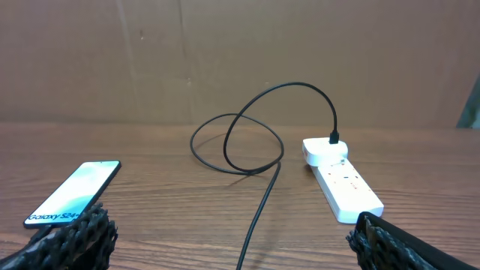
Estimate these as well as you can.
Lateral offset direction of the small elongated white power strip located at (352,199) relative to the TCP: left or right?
right
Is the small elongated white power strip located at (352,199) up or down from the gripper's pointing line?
down
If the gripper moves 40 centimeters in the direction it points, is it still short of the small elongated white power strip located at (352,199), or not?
no
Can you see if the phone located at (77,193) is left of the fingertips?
yes
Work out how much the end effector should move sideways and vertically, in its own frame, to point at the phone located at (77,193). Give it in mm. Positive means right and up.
(-256, -175)
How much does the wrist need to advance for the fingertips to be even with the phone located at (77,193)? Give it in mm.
236
